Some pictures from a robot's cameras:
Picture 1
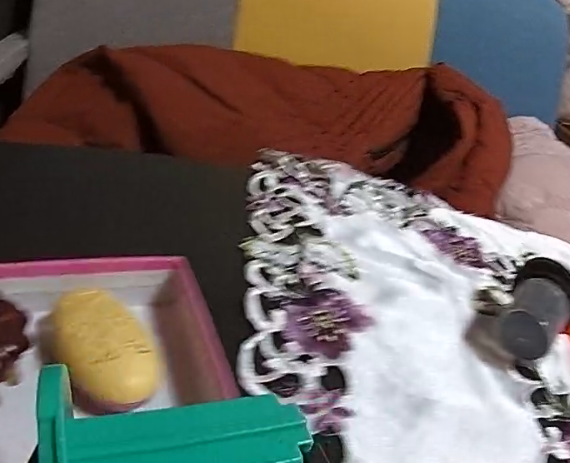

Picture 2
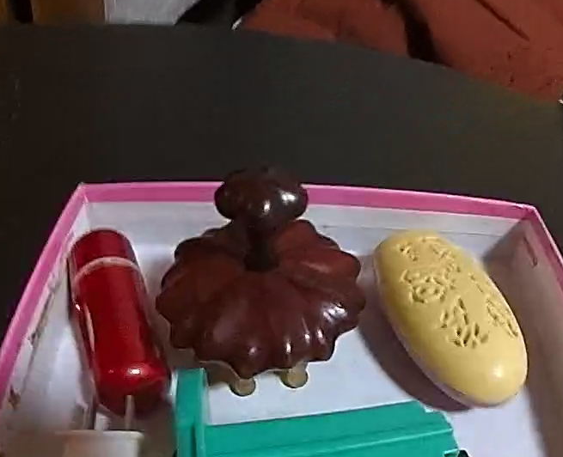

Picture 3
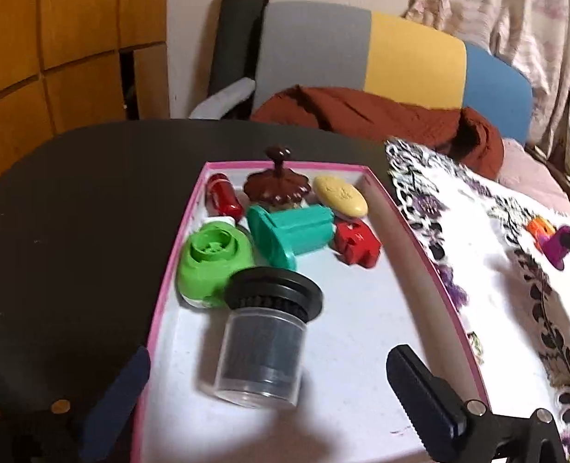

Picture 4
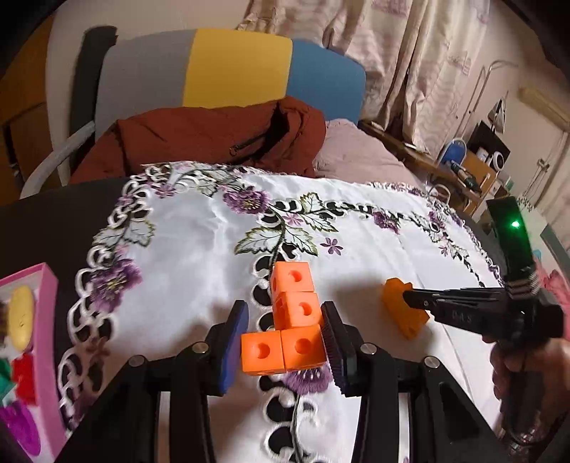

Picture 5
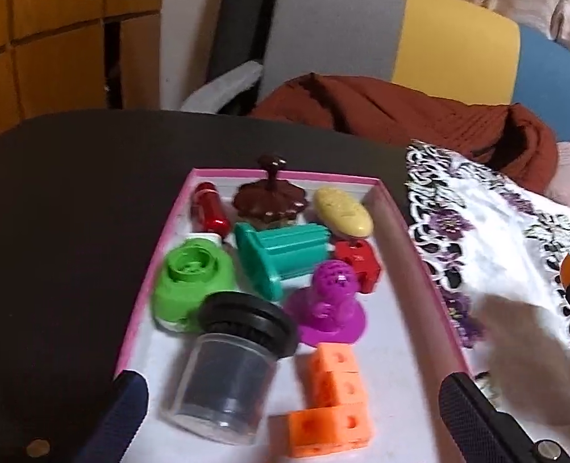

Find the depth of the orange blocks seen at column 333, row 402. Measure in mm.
The camera is 162 millimetres from the orange blocks seen at column 333, row 402.
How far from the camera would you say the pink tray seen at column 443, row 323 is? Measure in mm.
I'd say 202 millimetres.
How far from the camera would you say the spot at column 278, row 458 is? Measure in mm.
It's roughly 152 millimetres from the lens.
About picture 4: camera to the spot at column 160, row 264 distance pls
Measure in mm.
It's about 190 millimetres away.
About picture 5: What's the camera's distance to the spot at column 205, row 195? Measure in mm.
About 308 millimetres from the camera.
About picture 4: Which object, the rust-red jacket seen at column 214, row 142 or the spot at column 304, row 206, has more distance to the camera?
The rust-red jacket seen at column 214, row 142 sits farther back.
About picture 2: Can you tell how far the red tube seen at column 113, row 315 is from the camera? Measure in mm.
Roughly 165 millimetres from the viewpoint.
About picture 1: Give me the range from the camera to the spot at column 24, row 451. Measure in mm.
176 millimetres.
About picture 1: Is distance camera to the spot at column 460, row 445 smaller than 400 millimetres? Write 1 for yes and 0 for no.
1
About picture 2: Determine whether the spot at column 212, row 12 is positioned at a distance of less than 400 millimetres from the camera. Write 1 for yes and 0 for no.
0
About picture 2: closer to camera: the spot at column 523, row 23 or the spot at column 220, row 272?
The spot at column 220, row 272 is nearer the lens.
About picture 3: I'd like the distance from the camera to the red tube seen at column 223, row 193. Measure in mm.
About 268 millimetres.
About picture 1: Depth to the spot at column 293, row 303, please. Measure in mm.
Roughly 300 millimetres.
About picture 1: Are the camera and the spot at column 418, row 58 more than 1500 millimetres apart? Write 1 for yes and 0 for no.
0
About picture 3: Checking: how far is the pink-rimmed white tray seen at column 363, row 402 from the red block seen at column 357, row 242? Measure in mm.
Around 131 millimetres, point to point.
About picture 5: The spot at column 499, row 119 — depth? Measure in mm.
I'd say 753 millimetres.
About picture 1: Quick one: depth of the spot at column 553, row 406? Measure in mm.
Around 286 millimetres.
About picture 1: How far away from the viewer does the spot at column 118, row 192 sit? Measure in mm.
About 373 millimetres from the camera.
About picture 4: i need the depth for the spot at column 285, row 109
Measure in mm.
Roughly 560 millimetres.
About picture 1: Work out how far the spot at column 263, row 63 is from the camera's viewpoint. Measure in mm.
Maybe 818 millimetres.
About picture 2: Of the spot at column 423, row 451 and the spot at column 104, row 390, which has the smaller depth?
The spot at column 423, row 451 is nearer the lens.
